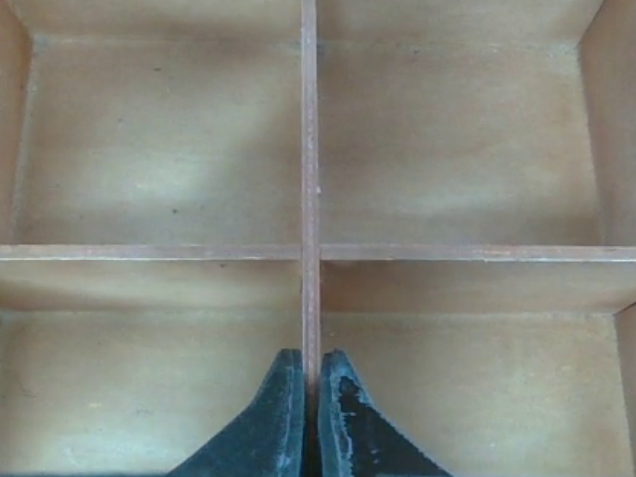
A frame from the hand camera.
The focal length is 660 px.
Q1. The spot at column 615, row 216 is how far from the camera? (Unit: centimeters) Format: JSON
A1. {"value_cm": 17.5}

Q2. The spot at column 532, row 349 and the spot at column 279, row 249: which of them is farther from the lens? Format: JSON
A2. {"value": "spot at column 532, row 349"}

Q3. How far into the scene is the spot at column 476, row 120, counting from the camera? (Unit: centimeters) Format: JSON
A3. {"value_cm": 19.1}

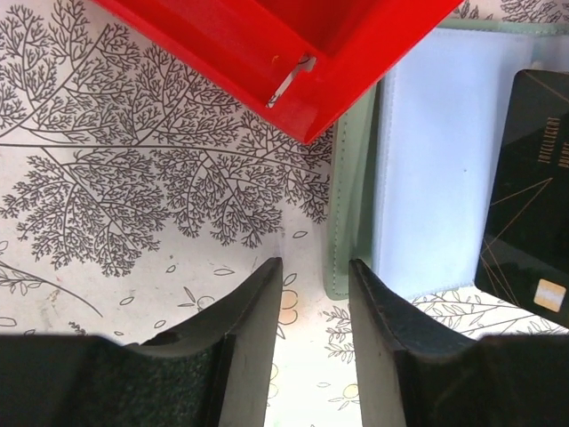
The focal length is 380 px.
Q4. The spot at column 378, row 279 is how far from the camera? (Unit: centimeters) Format: JSON
A4. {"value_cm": 11.6}

Q5. The spot at column 68, row 173 and the spot at column 299, row 57: which of them is farther from the lens? Format: JSON
A5. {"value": "spot at column 68, row 173"}

Q6. How far into the scene is the spot at column 76, row 28, counting from the camera? (Unit: centimeters) Format: JSON
A6. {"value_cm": 12.4}

